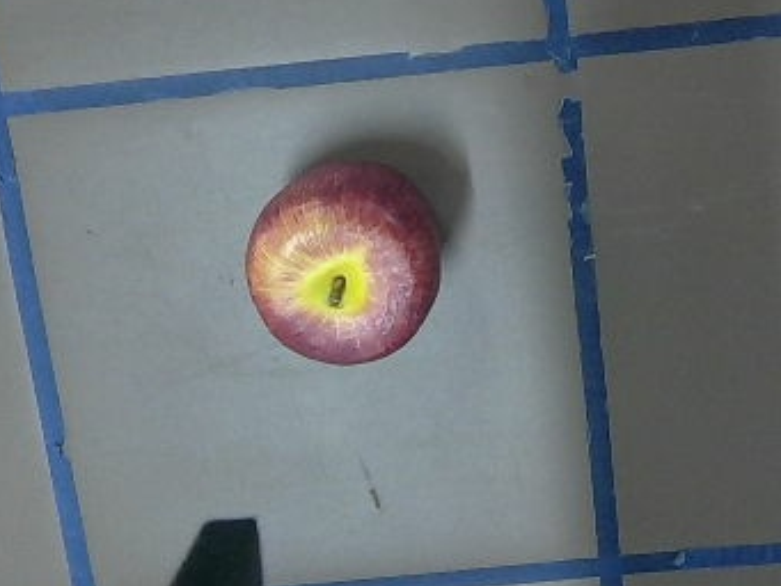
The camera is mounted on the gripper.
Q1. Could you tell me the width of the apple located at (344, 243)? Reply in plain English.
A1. About 7.1 cm, judging by the image.

